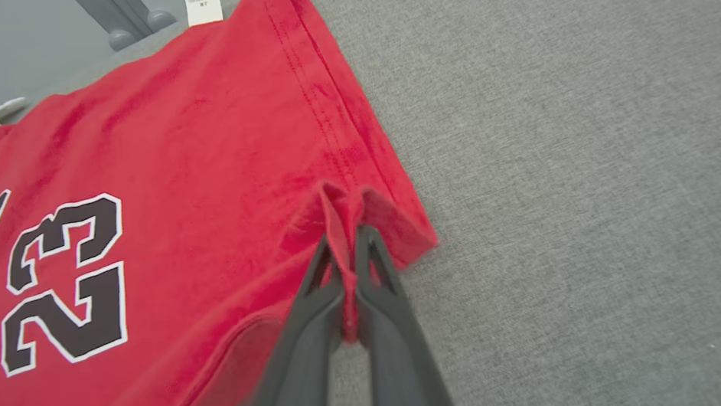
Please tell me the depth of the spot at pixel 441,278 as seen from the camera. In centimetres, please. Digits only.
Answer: 16.3
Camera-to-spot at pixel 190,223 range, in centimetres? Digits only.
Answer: 19.4
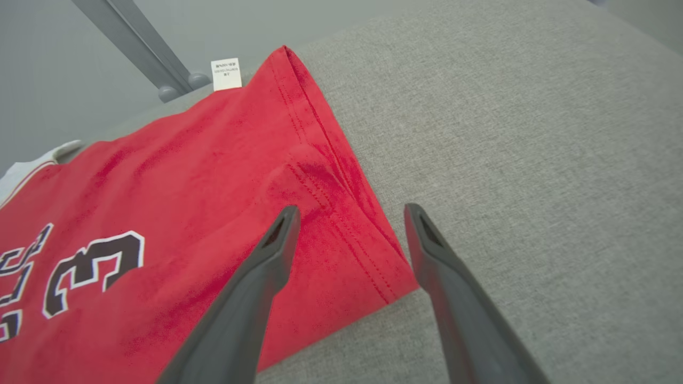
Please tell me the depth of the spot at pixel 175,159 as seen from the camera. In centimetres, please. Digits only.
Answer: 20.4
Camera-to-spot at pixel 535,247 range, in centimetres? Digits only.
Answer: 13.5
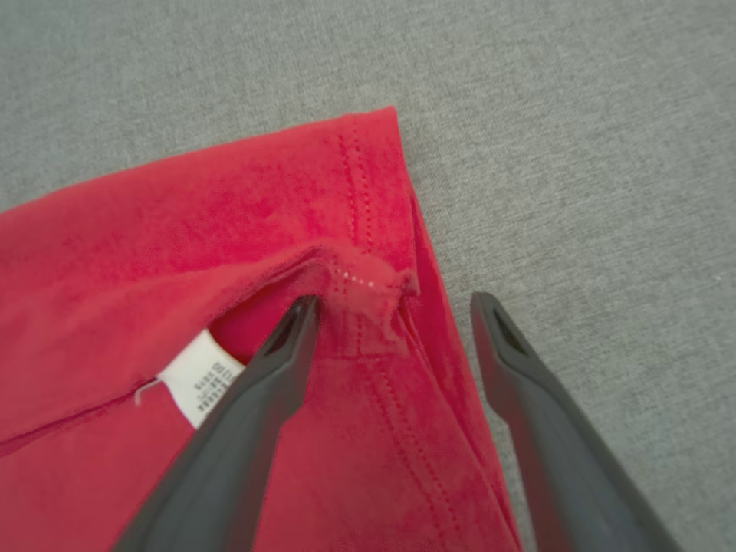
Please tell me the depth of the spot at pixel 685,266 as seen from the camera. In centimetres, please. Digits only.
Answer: 11.1
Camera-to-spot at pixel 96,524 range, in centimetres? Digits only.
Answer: 10.7
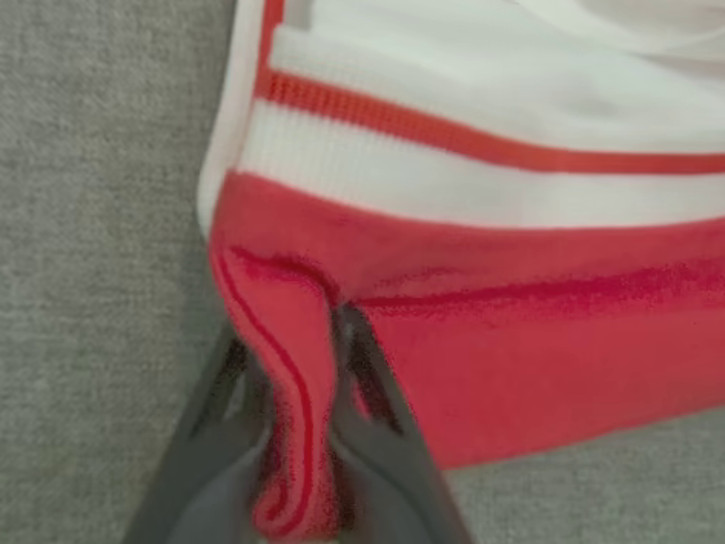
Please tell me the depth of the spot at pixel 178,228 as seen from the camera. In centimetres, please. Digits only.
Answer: 11.9
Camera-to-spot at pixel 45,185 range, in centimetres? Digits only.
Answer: 11.1
